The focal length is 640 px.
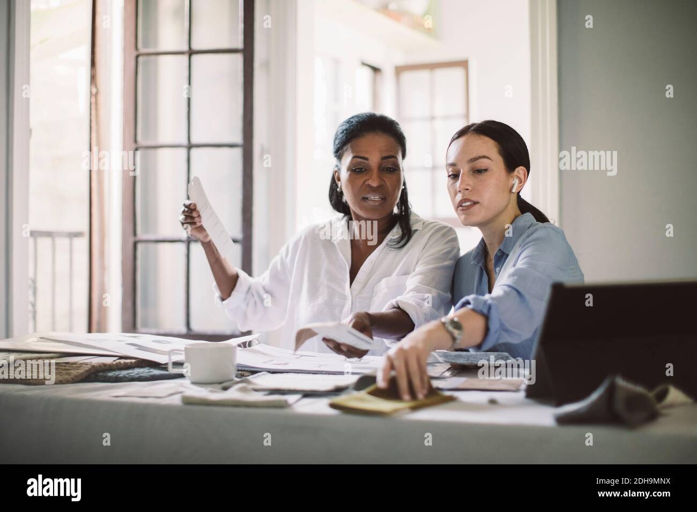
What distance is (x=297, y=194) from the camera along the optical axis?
10.5 feet

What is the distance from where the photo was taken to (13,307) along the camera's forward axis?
2.60 meters

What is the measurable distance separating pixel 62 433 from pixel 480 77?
5.15m

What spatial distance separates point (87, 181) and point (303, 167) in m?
1.13

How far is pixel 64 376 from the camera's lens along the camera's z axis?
119 cm

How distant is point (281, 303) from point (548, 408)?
141 cm

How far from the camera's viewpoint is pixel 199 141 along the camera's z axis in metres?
3.16

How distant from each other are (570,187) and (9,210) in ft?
7.47

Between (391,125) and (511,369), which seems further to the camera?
(391,125)

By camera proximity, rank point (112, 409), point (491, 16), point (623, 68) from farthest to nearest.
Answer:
point (491, 16)
point (623, 68)
point (112, 409)

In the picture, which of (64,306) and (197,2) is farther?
(64,306)

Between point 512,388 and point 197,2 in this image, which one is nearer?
point 512,388

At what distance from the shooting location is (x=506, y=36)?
18.0 feet

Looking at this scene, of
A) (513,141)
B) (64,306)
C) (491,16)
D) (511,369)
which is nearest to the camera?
(511,369)

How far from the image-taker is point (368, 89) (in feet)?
16.6

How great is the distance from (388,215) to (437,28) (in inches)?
163

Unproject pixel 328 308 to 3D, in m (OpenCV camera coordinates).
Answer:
(-0.06, 0.17, 2.00)

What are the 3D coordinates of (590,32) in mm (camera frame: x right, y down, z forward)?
(953, -884, 2508)

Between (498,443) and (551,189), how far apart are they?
1907 mm

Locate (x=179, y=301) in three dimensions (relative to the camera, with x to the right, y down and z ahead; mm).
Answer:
(-886, 237, 3326)

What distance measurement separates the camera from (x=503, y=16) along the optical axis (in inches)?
217

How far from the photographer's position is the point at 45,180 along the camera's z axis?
3.71m

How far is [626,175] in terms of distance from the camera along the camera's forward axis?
8.05 feet
